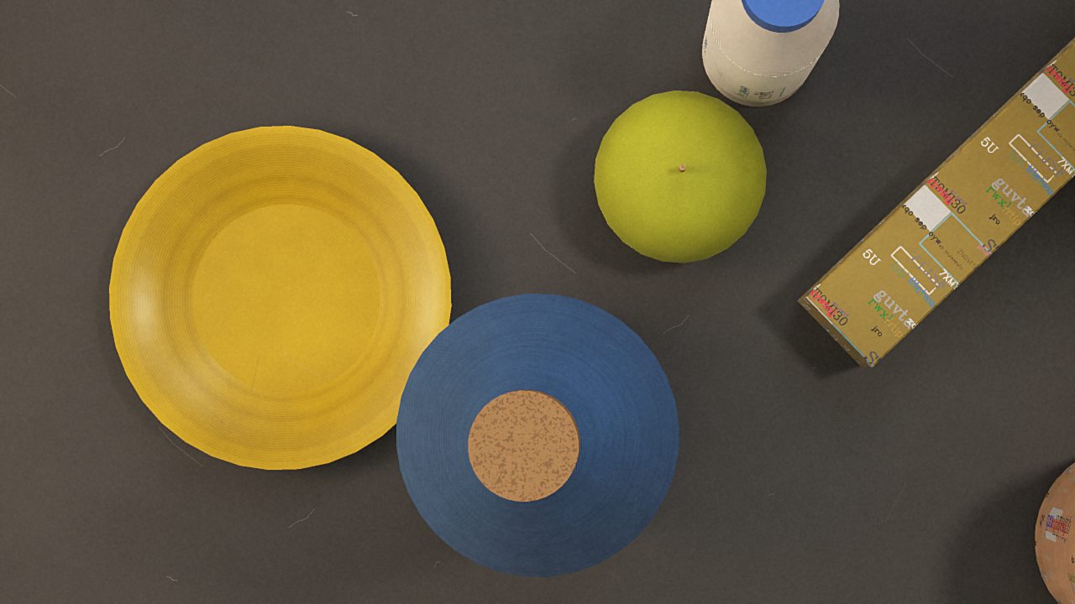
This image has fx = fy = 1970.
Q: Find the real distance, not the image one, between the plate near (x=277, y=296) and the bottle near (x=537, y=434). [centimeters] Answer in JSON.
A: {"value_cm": 34}
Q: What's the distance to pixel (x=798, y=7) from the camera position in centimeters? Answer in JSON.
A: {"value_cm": 69}
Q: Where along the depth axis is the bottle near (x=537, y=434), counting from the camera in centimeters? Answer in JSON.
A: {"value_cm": 53}
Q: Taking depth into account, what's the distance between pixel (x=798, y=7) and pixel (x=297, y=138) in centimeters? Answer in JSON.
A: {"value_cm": 24}
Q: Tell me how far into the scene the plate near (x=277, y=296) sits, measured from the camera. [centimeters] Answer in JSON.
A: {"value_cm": 85}
